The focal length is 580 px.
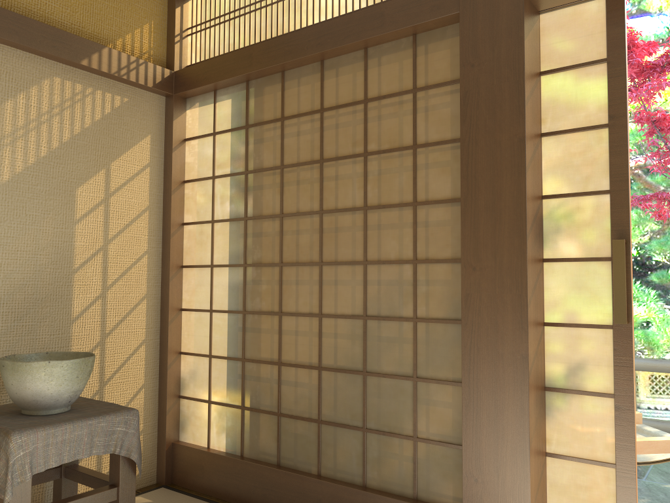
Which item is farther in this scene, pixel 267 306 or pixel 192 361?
pixel 192 361

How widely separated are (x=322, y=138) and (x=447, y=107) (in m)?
0.66

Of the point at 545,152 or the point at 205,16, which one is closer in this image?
the point at 545,152

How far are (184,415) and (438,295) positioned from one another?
1.74m

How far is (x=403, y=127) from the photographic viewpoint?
2570 millimetres

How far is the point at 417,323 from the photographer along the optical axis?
8.13ft

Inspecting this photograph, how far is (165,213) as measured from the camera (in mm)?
3367

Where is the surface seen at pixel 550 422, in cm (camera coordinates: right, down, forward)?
(83, 66, 224)

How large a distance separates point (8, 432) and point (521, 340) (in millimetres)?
1871

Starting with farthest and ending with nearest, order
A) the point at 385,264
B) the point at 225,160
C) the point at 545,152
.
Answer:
1. the point at 225,160
2. the point at 385,264
3. the point at 545,152

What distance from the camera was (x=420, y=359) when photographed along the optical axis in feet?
8.08

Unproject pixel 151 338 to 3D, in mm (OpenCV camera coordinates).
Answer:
(-1042, 496, 3296)

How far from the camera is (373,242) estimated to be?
263 cm

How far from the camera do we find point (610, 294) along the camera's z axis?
2141mm

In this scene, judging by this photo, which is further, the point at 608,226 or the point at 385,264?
the point at 385,264

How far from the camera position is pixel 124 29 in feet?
10.5

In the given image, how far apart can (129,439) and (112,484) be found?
21cm

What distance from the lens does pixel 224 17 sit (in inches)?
130

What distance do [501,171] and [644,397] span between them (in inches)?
254

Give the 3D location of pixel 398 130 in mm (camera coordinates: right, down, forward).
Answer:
(284, -537, 2581)

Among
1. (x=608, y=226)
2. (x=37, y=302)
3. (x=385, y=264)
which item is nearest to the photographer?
(x=608, y=226)

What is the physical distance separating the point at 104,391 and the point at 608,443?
2.40m

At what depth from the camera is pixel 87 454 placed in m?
2.25
